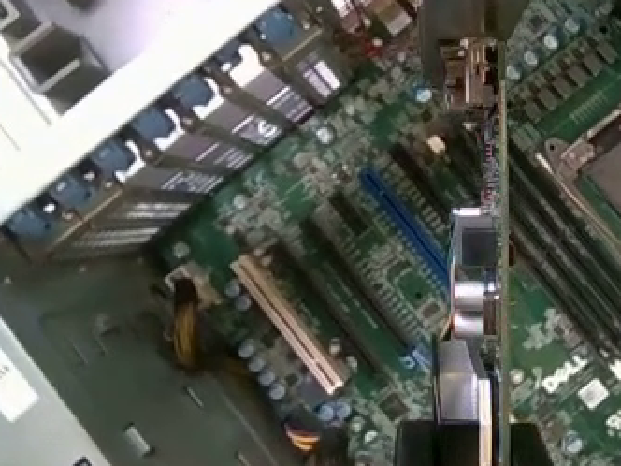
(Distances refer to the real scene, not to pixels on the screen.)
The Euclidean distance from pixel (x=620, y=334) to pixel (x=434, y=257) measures 10.5 centimeters.
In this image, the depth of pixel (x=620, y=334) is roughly 37.2 centimeters.
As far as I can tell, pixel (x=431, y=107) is 39.4 centimeters from the camera.
